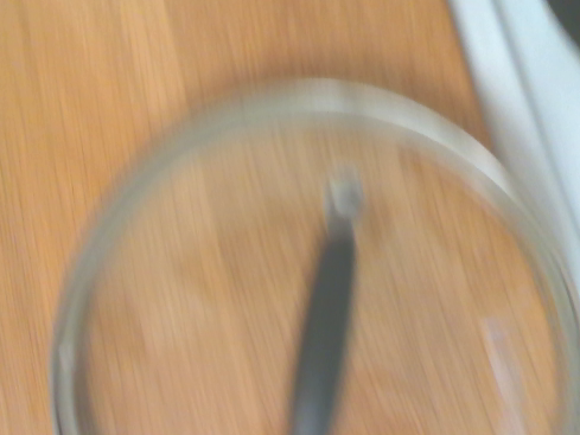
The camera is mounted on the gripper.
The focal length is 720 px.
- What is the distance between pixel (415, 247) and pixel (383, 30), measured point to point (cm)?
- Around 8.4 cm
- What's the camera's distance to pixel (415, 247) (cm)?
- Around 26.6 cm
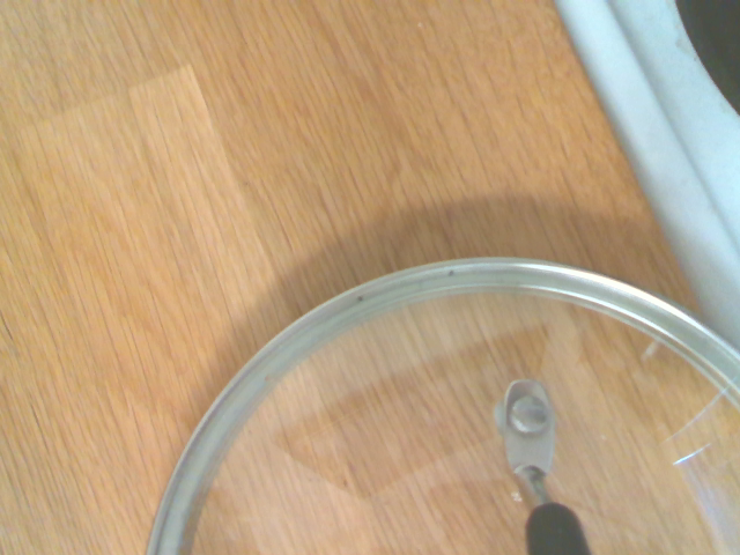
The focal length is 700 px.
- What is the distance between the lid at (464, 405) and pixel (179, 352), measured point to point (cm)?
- Around 8.1 cm
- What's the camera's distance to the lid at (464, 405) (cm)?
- Around 19.6 cm
